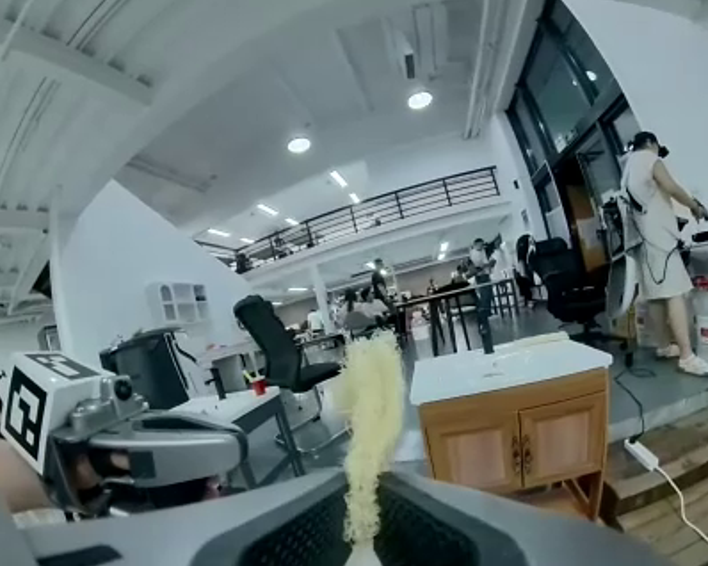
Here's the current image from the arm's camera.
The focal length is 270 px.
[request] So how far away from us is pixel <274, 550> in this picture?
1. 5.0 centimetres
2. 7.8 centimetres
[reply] 1
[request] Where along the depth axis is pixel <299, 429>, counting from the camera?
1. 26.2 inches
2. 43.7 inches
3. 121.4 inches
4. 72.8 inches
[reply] 4
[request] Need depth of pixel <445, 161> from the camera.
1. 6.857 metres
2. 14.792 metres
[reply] 1
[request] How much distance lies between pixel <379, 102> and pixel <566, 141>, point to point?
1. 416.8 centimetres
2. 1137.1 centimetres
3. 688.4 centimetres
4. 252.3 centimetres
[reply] 1
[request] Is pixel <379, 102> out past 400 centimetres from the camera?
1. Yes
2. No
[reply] 1
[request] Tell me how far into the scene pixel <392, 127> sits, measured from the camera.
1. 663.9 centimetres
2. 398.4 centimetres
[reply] 1
